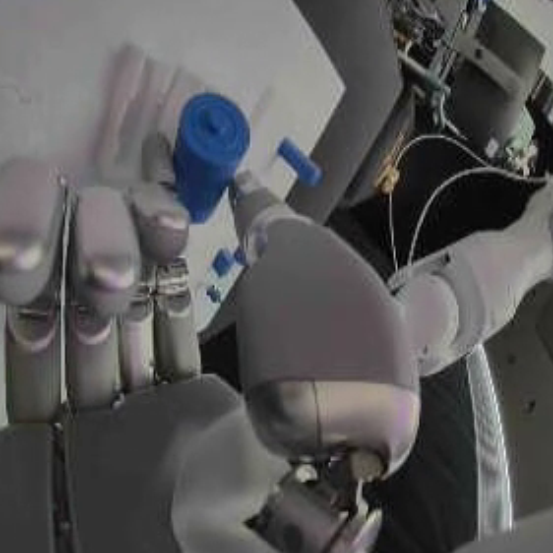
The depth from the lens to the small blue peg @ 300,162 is 9 inches.
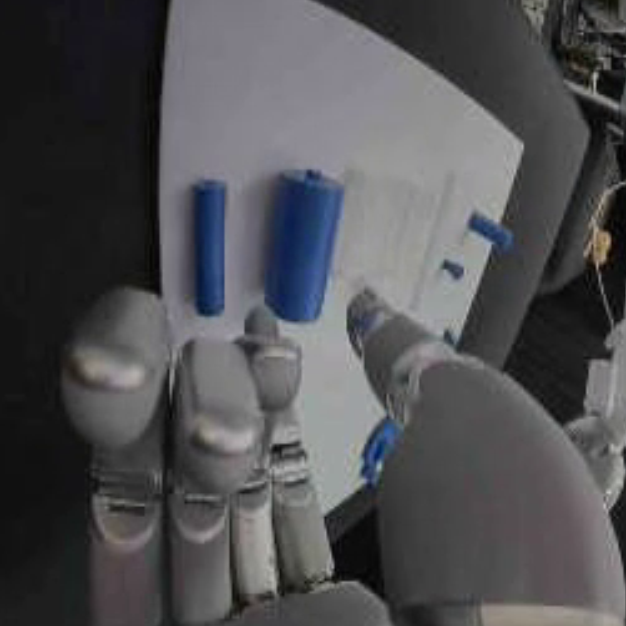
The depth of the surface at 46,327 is 5 inches.
